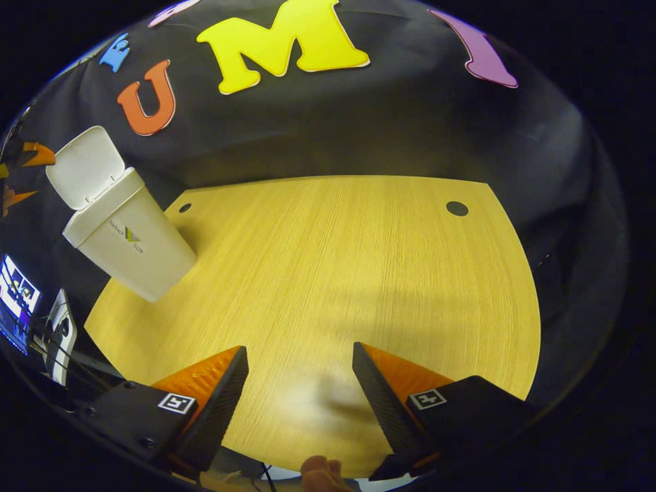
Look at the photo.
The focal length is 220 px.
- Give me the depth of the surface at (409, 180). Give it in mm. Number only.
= 503
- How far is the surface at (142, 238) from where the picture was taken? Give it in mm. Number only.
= 304
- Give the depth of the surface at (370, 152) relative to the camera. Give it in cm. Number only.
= 46.9
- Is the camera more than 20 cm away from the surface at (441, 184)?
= yes
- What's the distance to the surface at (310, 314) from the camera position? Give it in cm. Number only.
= 32.1
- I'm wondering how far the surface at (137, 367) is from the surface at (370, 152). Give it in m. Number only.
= 0.773
